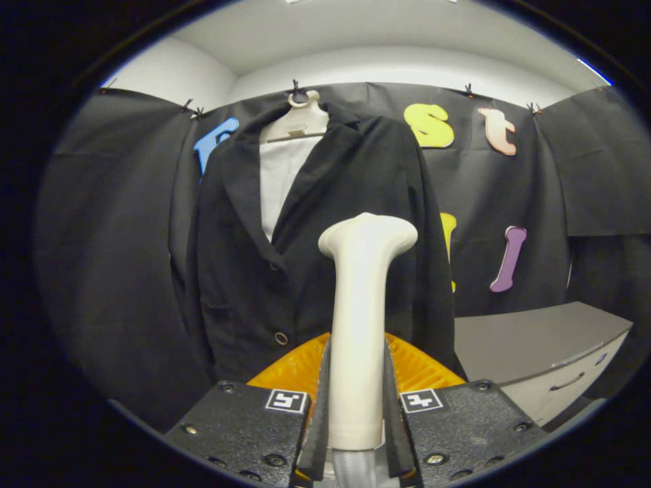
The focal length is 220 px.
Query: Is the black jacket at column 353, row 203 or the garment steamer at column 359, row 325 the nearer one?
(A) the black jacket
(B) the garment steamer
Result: B
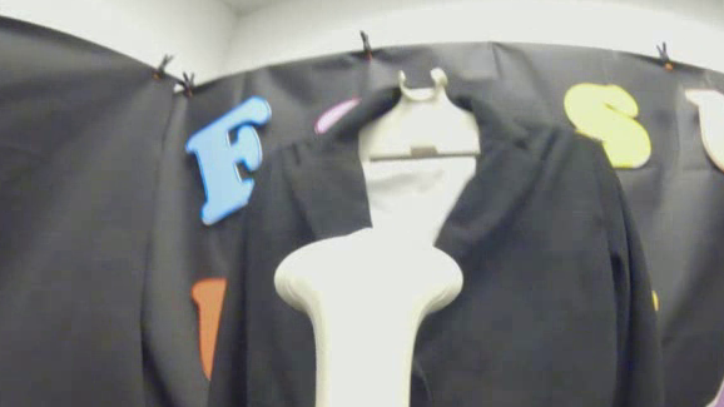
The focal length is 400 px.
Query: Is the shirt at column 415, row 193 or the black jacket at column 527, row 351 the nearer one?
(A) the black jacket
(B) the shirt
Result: A
